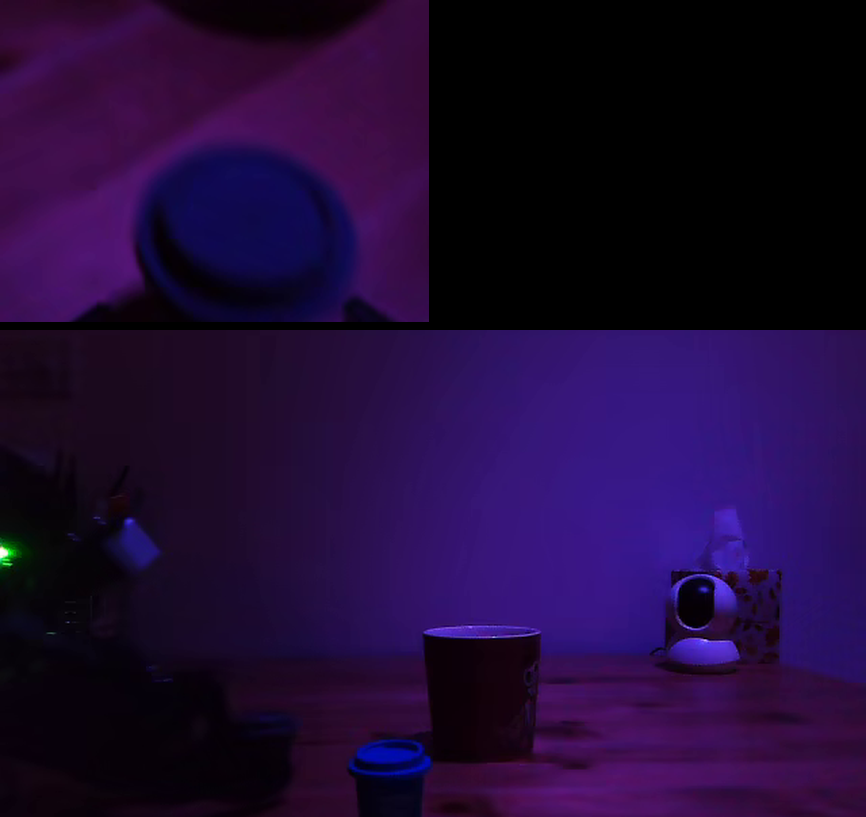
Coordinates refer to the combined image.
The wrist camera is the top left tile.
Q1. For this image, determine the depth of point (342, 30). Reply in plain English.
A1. Around 21.3 cm.

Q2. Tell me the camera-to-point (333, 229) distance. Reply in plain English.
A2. 10.9 cm from the camera.

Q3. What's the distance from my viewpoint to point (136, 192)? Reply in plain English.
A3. Looks like 16.1 cm.

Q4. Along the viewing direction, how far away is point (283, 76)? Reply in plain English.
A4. Looks like 19.6 cm.

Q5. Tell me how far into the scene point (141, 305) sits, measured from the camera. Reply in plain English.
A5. About 14.2 cm from the camera.

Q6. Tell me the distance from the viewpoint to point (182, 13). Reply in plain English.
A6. I'd say 20.9 cm.

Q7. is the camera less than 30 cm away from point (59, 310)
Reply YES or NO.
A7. YES

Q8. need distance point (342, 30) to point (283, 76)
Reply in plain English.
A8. About 3.1 cm apart.

